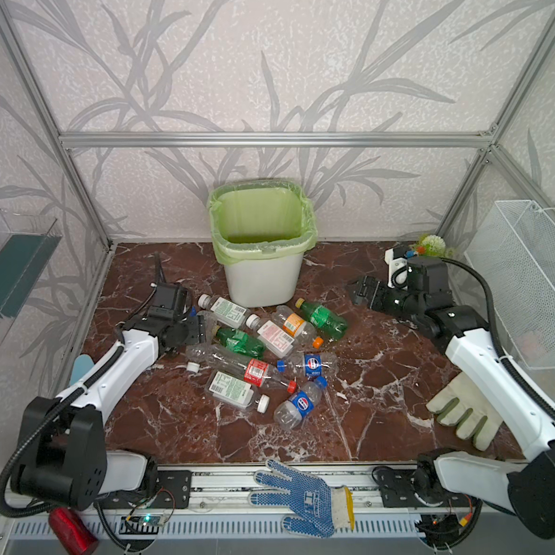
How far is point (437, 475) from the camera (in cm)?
64.2
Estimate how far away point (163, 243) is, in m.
1.251
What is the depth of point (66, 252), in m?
1.044
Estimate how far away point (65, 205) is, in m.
1.043
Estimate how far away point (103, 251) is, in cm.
128.0
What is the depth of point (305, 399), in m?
0.829
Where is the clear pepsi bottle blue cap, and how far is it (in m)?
(299, 406), 0.819 m
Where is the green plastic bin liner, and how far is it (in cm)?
(248, 219), 105.3 cm
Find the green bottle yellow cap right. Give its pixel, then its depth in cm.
(332, 325), 96.5 cm
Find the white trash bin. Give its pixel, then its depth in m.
(258, 283), 1.011 m
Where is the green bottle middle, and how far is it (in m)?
(239, 341), 0.942 m
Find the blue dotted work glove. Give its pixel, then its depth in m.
(318, 508), 0.724 m
